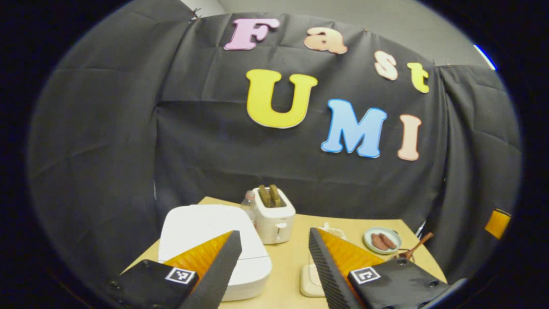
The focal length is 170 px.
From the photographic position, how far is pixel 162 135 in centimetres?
84.6

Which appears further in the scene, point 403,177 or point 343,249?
point 403,177

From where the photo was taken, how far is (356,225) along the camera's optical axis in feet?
2.41

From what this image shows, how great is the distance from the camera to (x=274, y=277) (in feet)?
1.32

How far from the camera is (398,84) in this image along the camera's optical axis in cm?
74.5

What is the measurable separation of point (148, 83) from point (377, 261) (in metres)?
1.14

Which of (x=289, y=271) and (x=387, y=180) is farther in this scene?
(x=387, y=180)

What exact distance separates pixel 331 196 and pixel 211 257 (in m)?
0.93

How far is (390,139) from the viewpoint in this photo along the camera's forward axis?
2.626 feet

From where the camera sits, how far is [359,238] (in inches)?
24.21

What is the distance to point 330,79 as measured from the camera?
2.610 feet

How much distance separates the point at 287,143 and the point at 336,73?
53.2 cm

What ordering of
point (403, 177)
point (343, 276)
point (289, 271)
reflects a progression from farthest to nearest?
point (403, 177), point (289, 271), point (343, 276)

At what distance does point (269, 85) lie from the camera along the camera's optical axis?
802mm

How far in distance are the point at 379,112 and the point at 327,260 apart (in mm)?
966

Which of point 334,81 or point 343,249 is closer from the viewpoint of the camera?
point 343,249

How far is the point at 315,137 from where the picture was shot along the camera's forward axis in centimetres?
85.3

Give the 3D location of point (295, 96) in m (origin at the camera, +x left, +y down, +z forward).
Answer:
(-0.108, -0.339, 0.807)

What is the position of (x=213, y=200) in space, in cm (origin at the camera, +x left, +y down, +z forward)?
(36.1, 30.3, 89.7)

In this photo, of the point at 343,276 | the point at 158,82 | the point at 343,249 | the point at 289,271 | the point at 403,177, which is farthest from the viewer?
the point at 403,177

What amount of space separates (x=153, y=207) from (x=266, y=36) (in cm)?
139.0

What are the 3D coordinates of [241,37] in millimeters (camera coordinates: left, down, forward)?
(207, -843, 791)

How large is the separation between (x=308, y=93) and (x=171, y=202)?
3.756 feet
